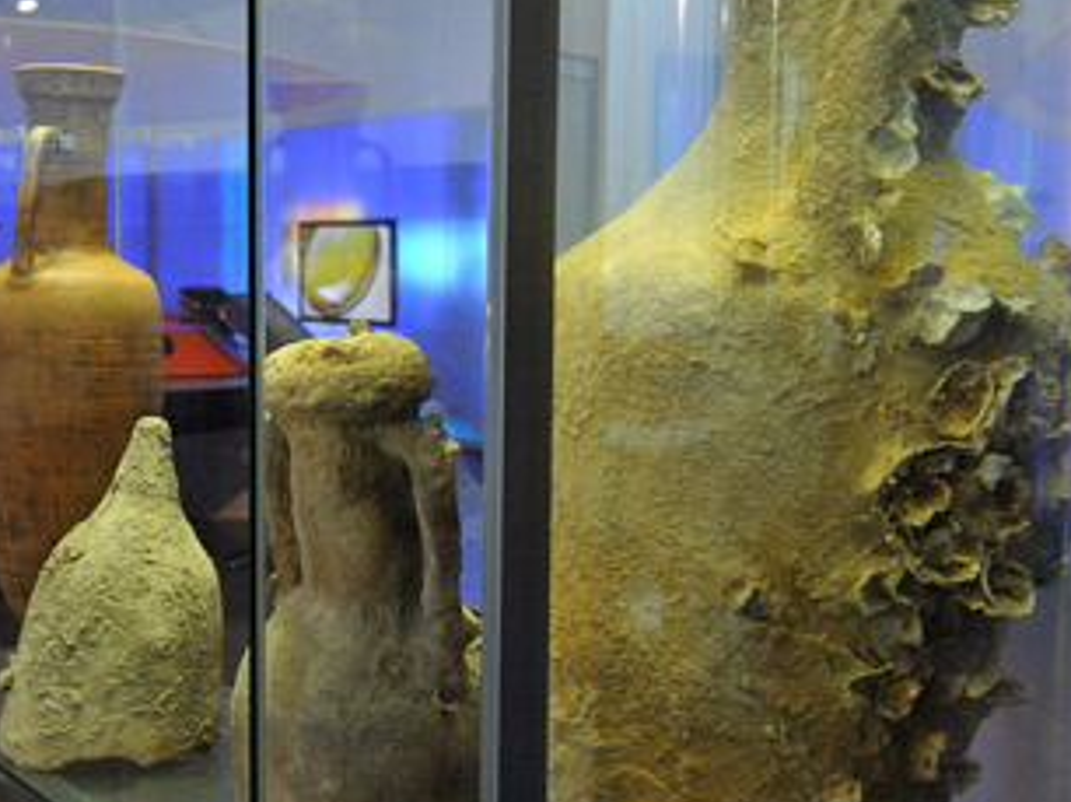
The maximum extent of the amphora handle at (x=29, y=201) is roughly 19 cm.
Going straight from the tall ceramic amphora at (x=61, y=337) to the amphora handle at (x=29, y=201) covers 18 cm.
